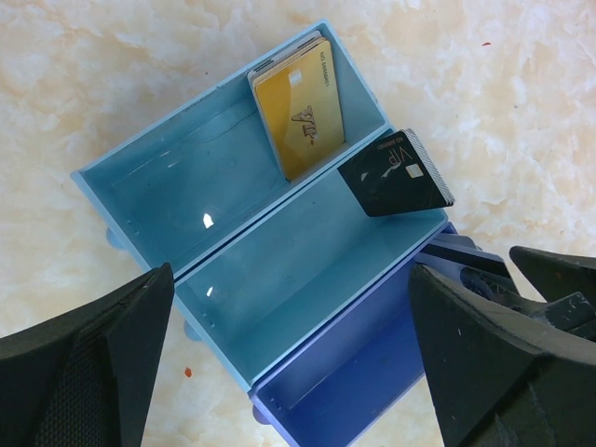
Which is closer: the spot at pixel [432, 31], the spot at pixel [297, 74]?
The spot at pixel [297, 74].
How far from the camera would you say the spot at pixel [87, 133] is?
265 millimeters.
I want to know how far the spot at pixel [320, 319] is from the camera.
239 millimeters.
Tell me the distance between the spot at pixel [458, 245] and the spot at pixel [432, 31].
192 millimeters.
